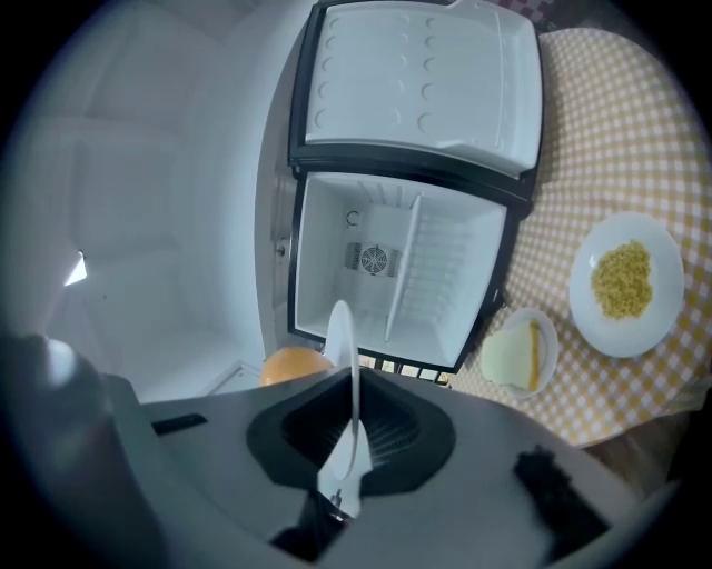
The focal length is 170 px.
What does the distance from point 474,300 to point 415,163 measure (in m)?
0.31

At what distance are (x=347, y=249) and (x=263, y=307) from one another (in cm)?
136.9

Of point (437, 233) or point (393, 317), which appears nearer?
point (393, 317)

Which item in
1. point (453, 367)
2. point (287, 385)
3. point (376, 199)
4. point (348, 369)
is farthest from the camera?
point (376, 199)

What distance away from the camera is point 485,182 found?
0.22m

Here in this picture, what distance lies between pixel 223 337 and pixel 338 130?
2538 mm

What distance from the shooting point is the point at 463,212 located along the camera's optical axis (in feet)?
1.16

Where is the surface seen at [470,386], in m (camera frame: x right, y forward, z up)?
(0.285, 0.343, -0.258)

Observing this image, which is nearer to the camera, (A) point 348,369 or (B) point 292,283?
(A) point 348,369

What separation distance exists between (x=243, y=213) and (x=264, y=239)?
29.7 centimetres

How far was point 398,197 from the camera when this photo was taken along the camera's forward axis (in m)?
0.38

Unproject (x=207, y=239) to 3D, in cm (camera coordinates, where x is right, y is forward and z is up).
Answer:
(-165.1, 143.8, 50.2)

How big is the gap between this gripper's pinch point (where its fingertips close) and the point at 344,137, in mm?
328

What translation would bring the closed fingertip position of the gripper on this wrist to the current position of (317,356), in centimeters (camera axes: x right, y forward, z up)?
(-2.4, 1.3, -0.1)

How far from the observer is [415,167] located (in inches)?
9.40

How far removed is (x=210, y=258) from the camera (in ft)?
4.91

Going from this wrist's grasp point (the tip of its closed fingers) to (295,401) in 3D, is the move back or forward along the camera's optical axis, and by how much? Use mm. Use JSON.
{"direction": "back", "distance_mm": 45}

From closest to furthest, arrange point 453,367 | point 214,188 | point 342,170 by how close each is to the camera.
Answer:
point 342,170
point 453,367
point 214,188

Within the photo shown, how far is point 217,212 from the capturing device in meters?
1.31

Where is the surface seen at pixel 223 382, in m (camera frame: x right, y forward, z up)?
(-1.323, 1.237, -0.958)

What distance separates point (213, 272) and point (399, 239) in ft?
6.73

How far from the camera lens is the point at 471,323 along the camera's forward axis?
339 mm

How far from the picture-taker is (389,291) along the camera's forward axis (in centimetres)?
56.3

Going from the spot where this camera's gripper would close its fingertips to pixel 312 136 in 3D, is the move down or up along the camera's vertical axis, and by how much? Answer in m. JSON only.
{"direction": "up", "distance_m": 0.317}

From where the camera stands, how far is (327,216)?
419mm

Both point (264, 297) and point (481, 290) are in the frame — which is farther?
point (264, 297)

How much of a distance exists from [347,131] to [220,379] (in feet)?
6.70
